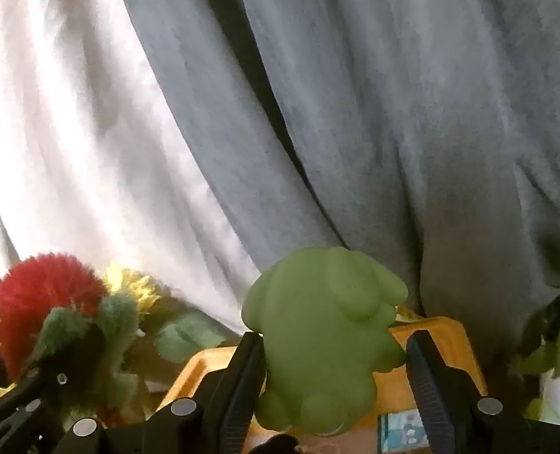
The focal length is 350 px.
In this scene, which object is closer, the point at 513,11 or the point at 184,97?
the point at 513,11

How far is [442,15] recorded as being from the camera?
0.644 ft

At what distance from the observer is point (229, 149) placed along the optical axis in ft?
1.036

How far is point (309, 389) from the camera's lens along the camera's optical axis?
94 millimetres

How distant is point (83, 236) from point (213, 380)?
43.0 centimetres

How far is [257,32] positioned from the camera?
282 millimetres

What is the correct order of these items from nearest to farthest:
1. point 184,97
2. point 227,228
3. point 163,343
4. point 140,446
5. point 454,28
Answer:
point 140,446, point 454,28, point 184,97, point 163,343, point 227,228

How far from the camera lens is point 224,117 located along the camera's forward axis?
0.304 metres

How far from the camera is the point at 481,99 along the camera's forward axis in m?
0.217

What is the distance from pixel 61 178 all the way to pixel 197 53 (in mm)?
271

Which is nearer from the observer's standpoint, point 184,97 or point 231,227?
point 184,97

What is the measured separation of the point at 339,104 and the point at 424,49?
9.5 cm

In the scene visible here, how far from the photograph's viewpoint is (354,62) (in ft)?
0.956

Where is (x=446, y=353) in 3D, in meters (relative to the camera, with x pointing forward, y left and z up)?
(0.272, -0.146, -0.113)

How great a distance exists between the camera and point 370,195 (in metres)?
0.320

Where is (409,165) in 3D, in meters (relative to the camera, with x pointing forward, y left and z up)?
(0.319, -0.124, 0.060)

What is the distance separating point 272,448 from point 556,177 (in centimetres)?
40.4

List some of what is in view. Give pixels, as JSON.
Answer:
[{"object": "orange bin", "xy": [450, 350]}]
